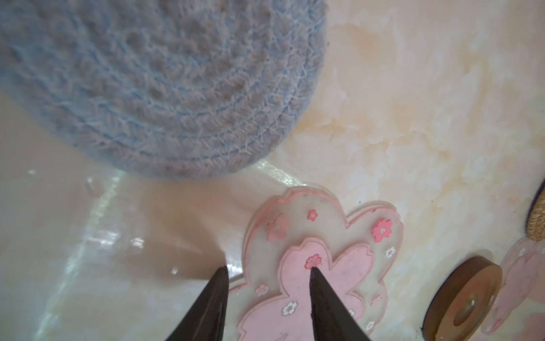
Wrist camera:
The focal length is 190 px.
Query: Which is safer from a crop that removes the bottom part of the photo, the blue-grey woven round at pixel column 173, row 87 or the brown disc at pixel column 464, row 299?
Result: The blue-grey woven round
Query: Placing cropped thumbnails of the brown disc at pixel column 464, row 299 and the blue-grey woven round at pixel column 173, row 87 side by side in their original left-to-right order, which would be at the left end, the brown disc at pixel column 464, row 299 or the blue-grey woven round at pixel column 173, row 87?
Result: The blue-grey woven round
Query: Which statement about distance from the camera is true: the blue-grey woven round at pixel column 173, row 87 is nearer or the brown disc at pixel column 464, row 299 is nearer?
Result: The blue-grey woven round is nearer
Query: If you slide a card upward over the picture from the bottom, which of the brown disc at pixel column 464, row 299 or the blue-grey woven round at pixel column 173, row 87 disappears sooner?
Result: The brown disc
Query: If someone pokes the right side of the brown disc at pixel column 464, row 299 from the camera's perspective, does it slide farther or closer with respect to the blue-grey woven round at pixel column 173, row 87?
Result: Closer
